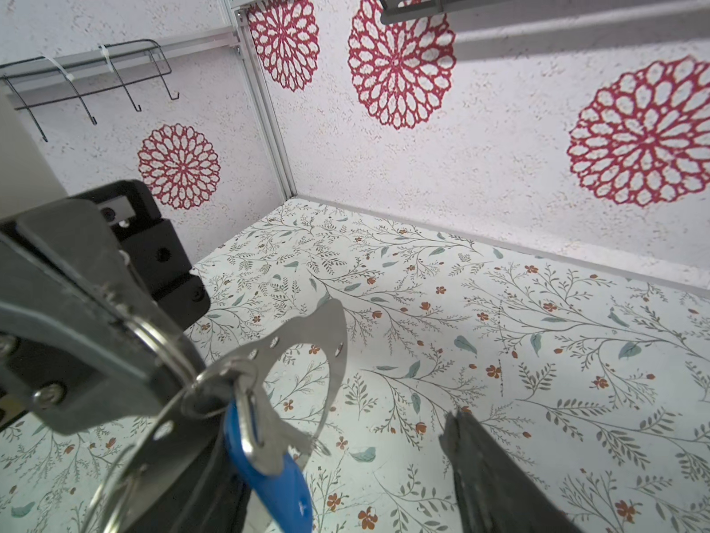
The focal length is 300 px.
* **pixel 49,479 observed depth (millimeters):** 361
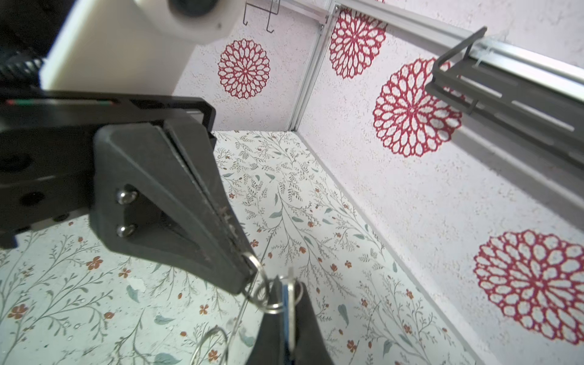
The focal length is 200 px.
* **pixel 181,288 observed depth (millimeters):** 324
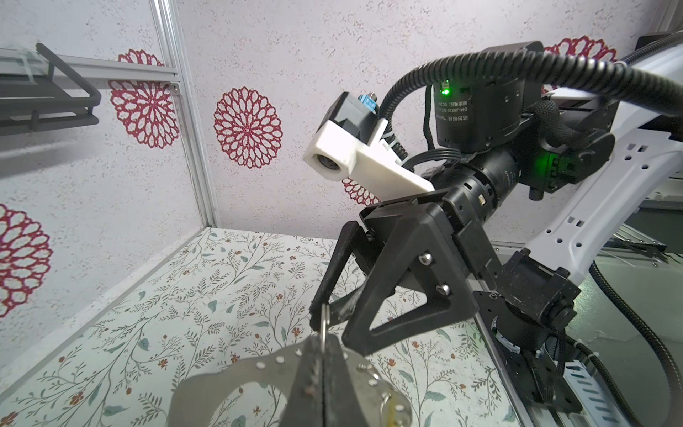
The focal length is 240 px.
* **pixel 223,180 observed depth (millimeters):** 770
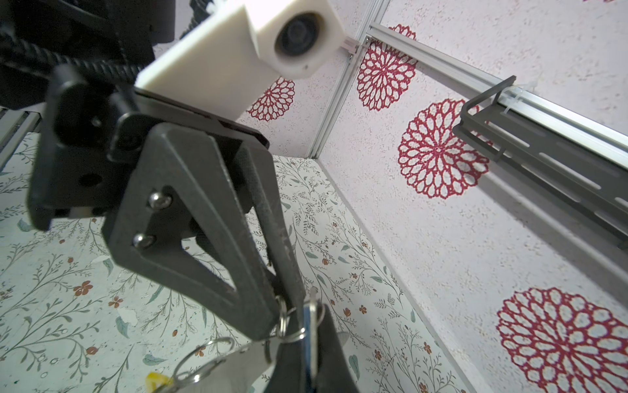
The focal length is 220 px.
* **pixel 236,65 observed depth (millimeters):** 97
